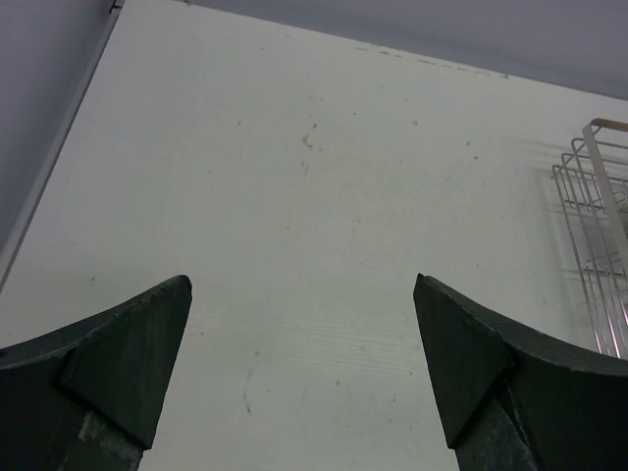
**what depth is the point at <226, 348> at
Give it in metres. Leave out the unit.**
0.407

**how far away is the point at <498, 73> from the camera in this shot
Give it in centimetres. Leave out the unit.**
69.4

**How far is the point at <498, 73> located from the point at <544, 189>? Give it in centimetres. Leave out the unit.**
25.0

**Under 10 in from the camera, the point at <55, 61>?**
No

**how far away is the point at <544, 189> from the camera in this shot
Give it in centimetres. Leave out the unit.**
59.2

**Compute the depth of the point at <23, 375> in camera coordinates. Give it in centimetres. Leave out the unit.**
6.7

